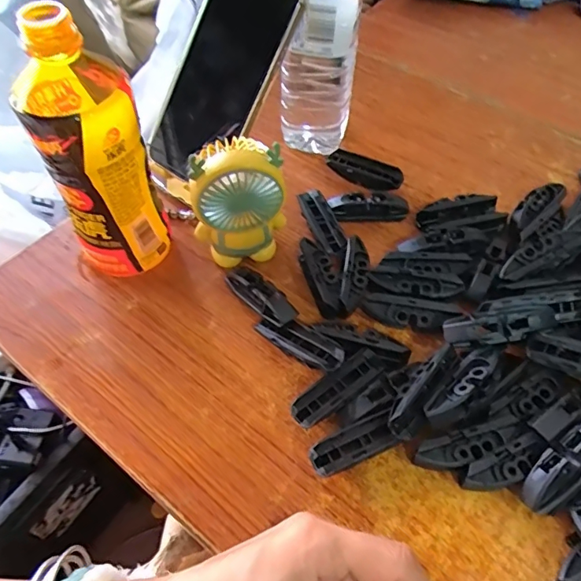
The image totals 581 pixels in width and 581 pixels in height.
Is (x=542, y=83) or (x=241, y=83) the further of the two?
(x=542, y=83)

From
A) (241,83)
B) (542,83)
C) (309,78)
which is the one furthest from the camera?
(542,83)

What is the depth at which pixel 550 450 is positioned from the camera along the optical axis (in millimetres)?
297

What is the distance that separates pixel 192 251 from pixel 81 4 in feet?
3.927

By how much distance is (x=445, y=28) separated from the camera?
2.090 feet

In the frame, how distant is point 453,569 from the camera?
0.934 feet

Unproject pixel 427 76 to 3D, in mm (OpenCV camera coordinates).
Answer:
(158, -245, 569)

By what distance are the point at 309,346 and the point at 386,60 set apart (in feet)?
1.320

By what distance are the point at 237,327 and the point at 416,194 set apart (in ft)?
0.690

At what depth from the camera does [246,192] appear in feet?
1.127

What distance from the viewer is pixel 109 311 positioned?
387mm

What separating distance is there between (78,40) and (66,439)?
488 mm

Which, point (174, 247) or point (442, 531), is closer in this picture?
point (442, 531)

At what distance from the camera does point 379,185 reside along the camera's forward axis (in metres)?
0.450

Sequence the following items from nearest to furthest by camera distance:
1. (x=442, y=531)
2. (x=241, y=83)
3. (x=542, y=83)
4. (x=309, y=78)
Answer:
(x=442, y=531), (x=241, y=83), (x=309, y=78), (x=542, y=83)

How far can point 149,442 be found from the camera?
32.8 cm

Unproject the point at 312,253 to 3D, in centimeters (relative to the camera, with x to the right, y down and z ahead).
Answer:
(1.7, -3.0, 39.3)

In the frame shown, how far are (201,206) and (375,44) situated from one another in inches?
15.34

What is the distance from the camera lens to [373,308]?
1.193ft

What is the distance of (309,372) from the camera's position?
0.357 metres

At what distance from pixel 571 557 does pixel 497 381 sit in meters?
0.103

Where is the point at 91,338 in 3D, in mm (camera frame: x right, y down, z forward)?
(-149, 36, 373)

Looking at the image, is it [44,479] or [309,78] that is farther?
[44,479]
